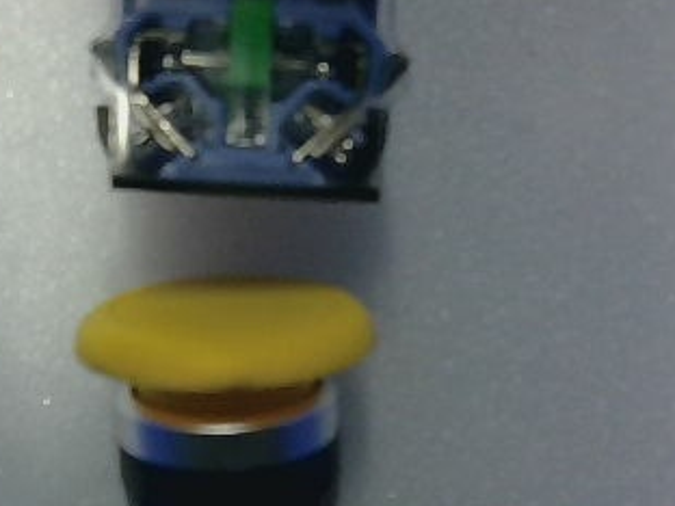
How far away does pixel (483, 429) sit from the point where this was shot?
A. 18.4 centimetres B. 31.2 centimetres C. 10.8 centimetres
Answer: A
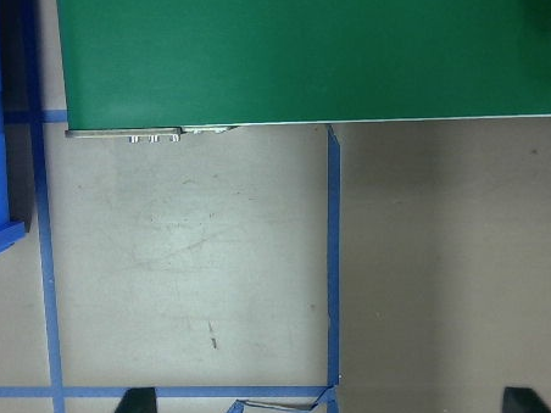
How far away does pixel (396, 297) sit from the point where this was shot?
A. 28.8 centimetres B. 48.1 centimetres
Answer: B
